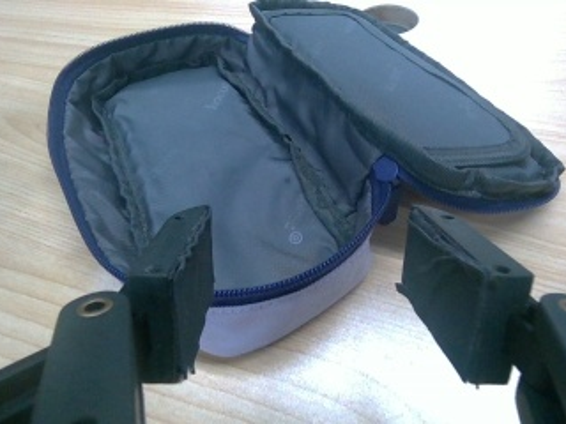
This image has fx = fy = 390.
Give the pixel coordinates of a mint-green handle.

Mint-green handle not visible.

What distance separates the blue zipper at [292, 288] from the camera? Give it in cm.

13.6

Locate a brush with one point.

Not in view.

